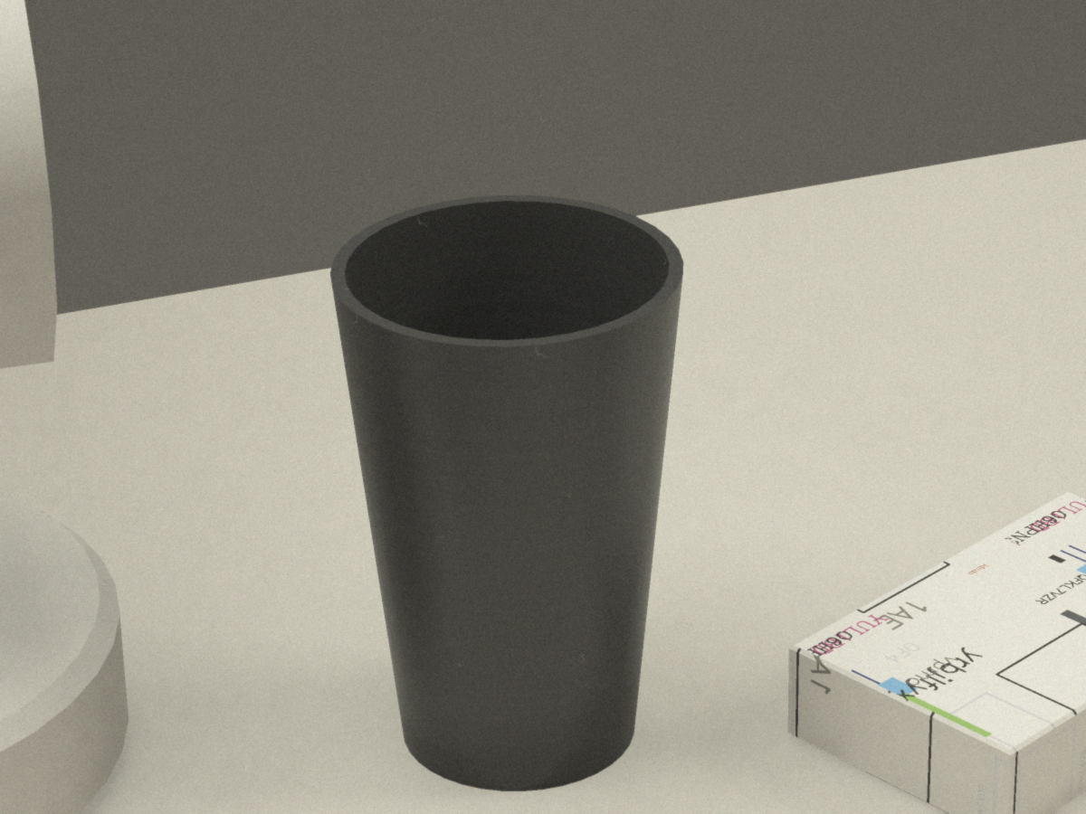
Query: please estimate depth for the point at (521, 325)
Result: Roughly 80.5 cm.
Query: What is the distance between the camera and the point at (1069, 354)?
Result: Roughly 97.4 cm.
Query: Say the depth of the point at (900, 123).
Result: Roughly 343.2 cm.
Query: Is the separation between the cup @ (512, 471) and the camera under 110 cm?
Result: Yes.
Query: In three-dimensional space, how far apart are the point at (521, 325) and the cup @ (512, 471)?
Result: Roughly 6.4 cm.
